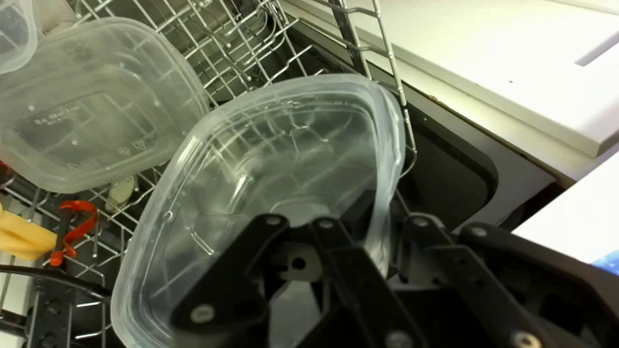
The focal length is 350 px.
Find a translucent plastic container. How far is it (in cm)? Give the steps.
Pixel: (104, 102)
Edge pixels: (64, 31), (123, 178)
Size in the image = sqrt((123 - 64)^2 + (178 - 31)^2) = 158 px
True size: about 15.2 cm
Depth = focal length * true size / size in the image = 350 * 15.2 / 158 = 33.7 cm
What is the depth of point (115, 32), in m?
0.335
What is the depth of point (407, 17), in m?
0.517
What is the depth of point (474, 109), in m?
0.393
